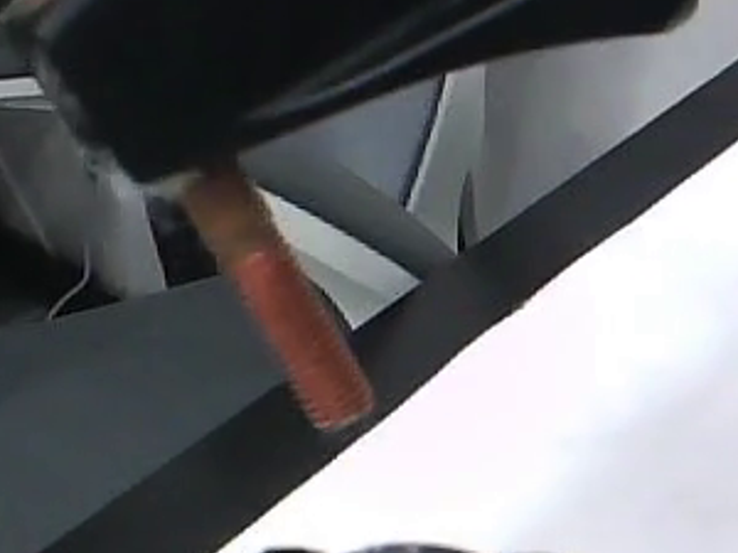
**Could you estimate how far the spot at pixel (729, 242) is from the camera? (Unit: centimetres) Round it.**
About 55 centimeters

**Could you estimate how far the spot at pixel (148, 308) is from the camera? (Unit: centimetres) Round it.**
About 107 centimeters

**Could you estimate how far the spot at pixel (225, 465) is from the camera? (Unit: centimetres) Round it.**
About 47 centimeters

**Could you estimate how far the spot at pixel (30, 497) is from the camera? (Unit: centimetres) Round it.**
About 88 centimeters

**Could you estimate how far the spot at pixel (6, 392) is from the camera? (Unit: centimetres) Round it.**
About 99 centimeters

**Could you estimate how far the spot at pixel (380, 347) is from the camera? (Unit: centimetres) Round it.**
About 53 centimeters

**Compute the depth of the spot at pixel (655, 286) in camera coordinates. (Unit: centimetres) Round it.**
About 53 centimeters

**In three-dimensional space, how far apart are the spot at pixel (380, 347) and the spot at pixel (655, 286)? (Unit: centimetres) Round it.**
About 12 centimeters

